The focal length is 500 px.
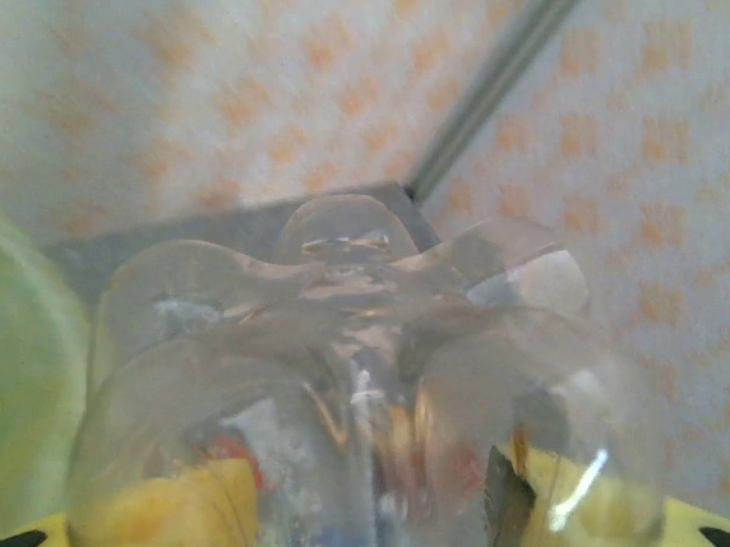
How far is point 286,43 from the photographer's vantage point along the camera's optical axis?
441 millimetres

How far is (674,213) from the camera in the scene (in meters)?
0.55

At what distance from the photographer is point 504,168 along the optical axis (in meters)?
0.69

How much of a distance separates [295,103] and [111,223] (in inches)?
8.69

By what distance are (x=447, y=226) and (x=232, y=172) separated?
0.37 m

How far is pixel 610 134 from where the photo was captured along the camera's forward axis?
578mm

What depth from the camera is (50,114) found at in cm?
37.2

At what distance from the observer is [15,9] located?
0.30 metres

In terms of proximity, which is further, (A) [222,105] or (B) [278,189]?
(B) [278,189]

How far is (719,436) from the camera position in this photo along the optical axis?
568mm

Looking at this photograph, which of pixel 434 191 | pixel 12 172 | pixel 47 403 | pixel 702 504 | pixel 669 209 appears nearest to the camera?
pixel 47 403

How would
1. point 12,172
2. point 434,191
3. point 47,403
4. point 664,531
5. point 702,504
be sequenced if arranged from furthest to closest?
point 434,191, point 702,504, point 12,172, point 47,403, point 664,531

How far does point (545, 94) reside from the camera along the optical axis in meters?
0.62

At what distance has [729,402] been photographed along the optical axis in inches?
21.73

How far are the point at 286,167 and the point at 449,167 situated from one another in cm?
27.6

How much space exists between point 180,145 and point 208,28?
121 mm

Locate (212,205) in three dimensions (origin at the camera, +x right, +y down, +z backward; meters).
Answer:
(-0.173, -0.077, -0.570)

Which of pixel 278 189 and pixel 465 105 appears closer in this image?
pixel 278 189

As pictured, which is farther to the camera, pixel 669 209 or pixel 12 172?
pixel 669 209

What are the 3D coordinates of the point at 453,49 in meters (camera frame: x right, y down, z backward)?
(0.101, -0.256, -0.577)

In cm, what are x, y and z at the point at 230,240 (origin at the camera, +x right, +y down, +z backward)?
(-15.3, -3.8, -57.0)

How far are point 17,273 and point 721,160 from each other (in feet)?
1.96

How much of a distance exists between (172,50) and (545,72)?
1.443ft
